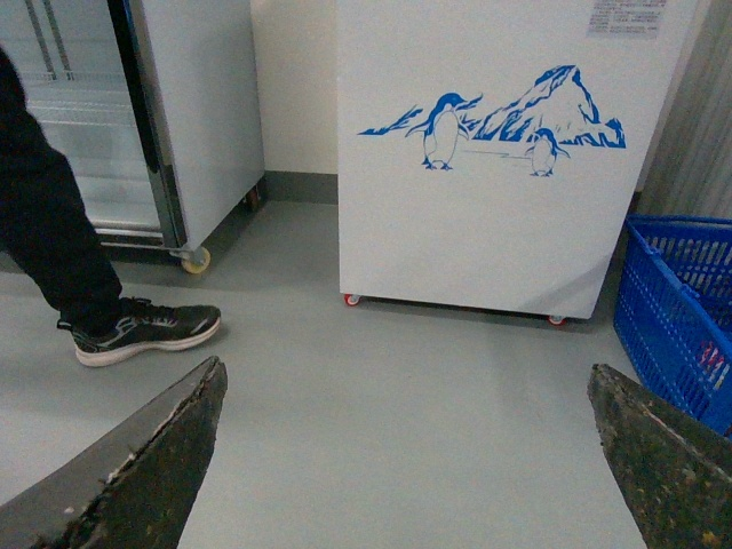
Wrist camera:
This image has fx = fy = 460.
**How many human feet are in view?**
one

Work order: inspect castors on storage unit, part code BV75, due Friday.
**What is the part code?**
BV75

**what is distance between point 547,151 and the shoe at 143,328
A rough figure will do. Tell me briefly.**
82 centimetres

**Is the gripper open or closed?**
open

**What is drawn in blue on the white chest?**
penguins and icy mountains

